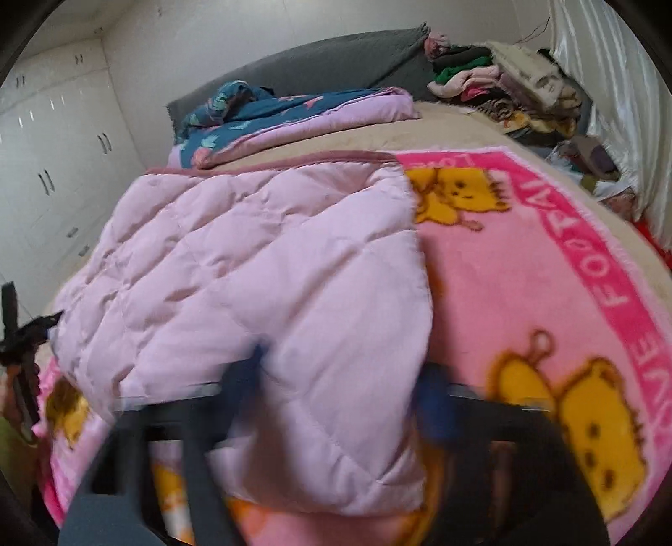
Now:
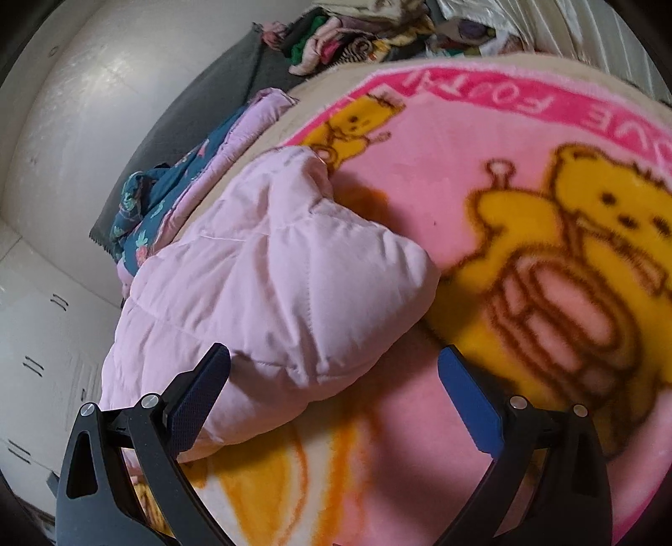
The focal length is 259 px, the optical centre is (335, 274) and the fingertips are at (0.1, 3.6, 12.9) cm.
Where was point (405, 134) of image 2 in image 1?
[494, 240]
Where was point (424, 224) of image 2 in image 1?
[457, 344]
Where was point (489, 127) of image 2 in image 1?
[561, 291]
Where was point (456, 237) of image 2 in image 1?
[469, 380]
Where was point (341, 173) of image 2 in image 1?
[419, 232]
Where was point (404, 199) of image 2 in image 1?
[455, 306]
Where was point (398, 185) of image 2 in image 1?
[457, 288]
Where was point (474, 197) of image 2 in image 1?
[507, 356]
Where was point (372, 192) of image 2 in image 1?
[433, 275]
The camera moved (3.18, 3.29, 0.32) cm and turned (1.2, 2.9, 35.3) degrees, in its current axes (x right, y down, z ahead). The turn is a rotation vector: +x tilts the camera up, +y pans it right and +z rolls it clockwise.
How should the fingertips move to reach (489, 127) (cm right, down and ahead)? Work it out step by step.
In image 1: (561, 291)
Lens distortion: too large to triangulate
Depth by eye ≈ 17.4 cm
Right of the camera ≈ 13.9 cm
Down from the camera ≈ -13.3 cm
From the fingertips = (right, down, depth) − fingertips = (13.9, -13.3, 17.4) − (0.1, 3.6, 12.9) = (13.8, -16.9, 4.5) cm
Between the fingers? no
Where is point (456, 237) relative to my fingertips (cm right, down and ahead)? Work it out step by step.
In image 1: (469, 380)
Lens distortion: large, but it mostly cancels out here
Corrected for the turn = (469, 380) rotated by (-1.2, -2.9, -35.3) degrees = (491, 292)
Shift in y = 292 − 237 = 55 px
Pixels from centre = 292 − 274 = 18 px
Depth = (focal length × move down − pixels from centre × move ahead) ÷ shift = (259 × 3.29 − 18 × 0.32) ÷ 55 = (852.11 − 5.76) ÷ 55 = 846.35 ÷ 55 = 15.4 cm
Right of the camera ≈ 7.9 cm
Down from the camera ≈ -2.4 cm
From the fingertips = (right, down, depth) − fingertips = (7.9, -2.4, 15.4) − (0.1, 3.6, 12.9) = (7.8, -6.0, 2.5) cm
Between the fingers? no
